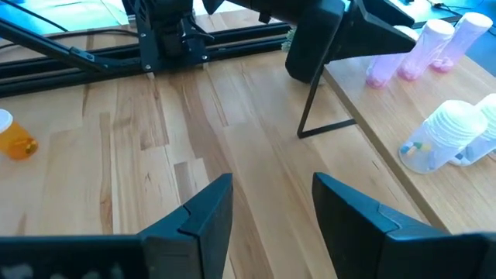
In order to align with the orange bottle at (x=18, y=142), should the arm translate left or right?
Left!
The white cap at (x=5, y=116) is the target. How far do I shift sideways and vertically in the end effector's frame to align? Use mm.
To line the gripper up with the white cap at (x=5, y=116) in its own frame, it should move 338 millimetres left and 31 millimetres down.
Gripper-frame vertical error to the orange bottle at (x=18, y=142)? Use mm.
For the arm to point straight at the orange bottle at (x=18, y=142), its up/down shift in the tool frame is 72 millimetres down.
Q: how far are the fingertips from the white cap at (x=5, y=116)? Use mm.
The fingertips are 407 millimetres from the white cap at (x=5, y=116).
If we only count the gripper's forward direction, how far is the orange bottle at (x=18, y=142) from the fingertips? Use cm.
About 23.2 centimetres, forward only.
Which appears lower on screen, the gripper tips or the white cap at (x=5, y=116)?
In the image, the gripper tips appear lower than the white cap at (x=5, y=116).
